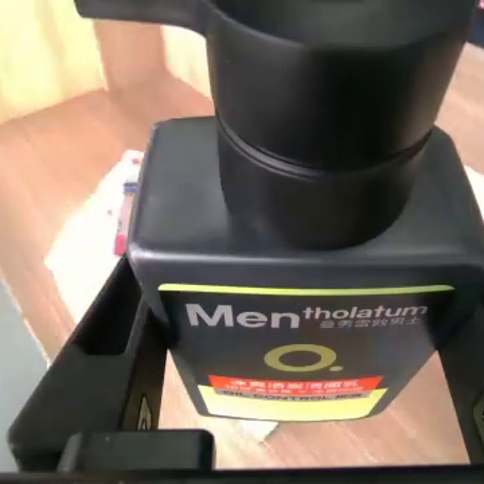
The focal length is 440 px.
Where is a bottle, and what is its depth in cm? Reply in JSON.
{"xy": [312, 253], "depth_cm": 7.7}
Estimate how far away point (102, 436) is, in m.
0.062
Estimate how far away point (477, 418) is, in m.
0.087
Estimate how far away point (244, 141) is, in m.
0.066
